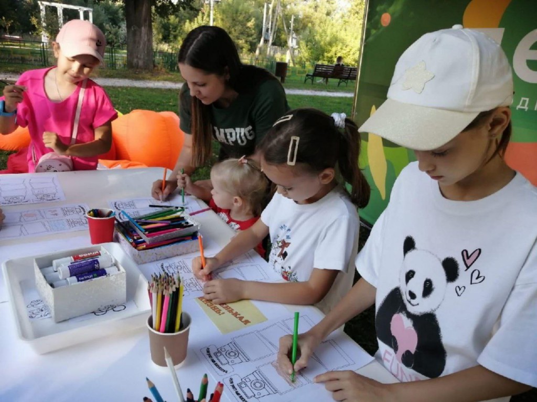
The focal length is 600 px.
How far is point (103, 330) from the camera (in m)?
1.188
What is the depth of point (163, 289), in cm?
107.8
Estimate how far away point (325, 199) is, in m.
1.603
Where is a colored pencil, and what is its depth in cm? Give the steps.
Pixel: (294, 345)
Endpoints: (292, 382), (297, 311)
Apparent span = sqrt((297 - 292)**2 + (382 - 311)**2) = 71 px
Physical span ~ 13.4 cm
Distance = focal length * physical span / apparent span = 600 * 13.4 / 71 = 113.2 cm
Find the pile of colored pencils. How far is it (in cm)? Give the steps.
Pixel: (156, 229)
Endpoints: (118, 231), (195, 229)
Apparent span = sqrt((195 - 118)**2 + (231 - 229)**2) = 77 px
Physical span ~ 20.2 cm
Distance = focal length * physical span / apparent span = 600 * 20.2 / 77 = 157.4 cm
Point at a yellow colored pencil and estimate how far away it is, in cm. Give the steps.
Pixel: (179, 308)
Endpoints: (176, 332), (181, 282)
Apparent span = sqrt((181 - 176)**2 + (332 - 282)**2) = 50 px
Physical span ~ 9.2 cm
Distance = focal length * physical span / apparent span = 600 * 9.2 / 50 = 110.4 cm
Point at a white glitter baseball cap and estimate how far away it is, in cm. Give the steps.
Pixel: (442, 88)
Endpoints: (378, 134), (499, 46)
Apparent span = sqrt((499 - 378)**2 + (134 - 46)**2) = 150 px
Physical span ~ 25.9 cm
Distance = focal length * physical span / apparent span = 600 * 25.9 / 150 = 103.6 cm
